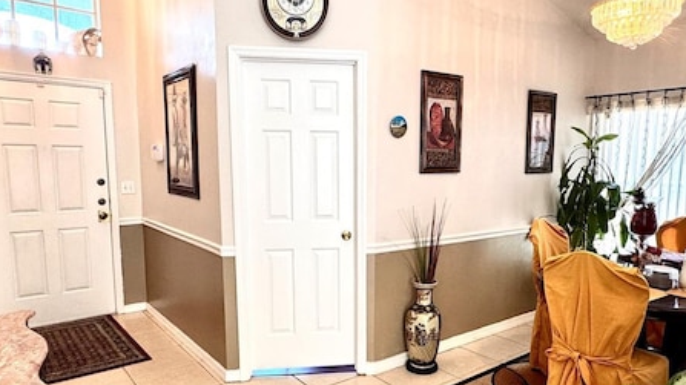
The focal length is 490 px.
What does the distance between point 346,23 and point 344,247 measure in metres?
1.42

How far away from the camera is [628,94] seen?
14.2 ft

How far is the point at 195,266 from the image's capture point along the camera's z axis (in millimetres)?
3541

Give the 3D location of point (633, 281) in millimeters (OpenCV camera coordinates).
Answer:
(1257, 384, 1993)

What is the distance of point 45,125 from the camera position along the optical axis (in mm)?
4208

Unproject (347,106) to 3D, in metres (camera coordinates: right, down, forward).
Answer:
(0.04, -0.55, 3.18)

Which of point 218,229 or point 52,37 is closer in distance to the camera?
point 218,229

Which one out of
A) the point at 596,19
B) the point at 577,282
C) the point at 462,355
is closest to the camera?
the point at 577,282

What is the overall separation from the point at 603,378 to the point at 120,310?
4.04 m

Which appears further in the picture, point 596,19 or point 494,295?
point 494,295

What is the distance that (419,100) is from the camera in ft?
11.1

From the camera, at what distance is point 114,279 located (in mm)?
4539

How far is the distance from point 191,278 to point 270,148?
1.21m

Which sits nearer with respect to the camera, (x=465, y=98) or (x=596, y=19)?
(x=596, y=19)

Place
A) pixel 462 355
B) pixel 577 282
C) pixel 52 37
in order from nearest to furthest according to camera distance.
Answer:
pixel 577 282 → pixel 462 355 → pixel 52 37

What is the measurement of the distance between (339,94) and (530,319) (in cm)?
268

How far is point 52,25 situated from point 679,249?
17.1 ft

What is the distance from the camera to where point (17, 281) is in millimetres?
4142

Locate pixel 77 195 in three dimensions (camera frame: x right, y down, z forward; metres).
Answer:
(-2.24, 0.04, 4.36)

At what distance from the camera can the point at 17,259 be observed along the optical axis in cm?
414

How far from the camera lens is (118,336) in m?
3.98

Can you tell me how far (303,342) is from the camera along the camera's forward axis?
3.25m

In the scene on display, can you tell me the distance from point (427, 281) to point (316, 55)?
1655 mm
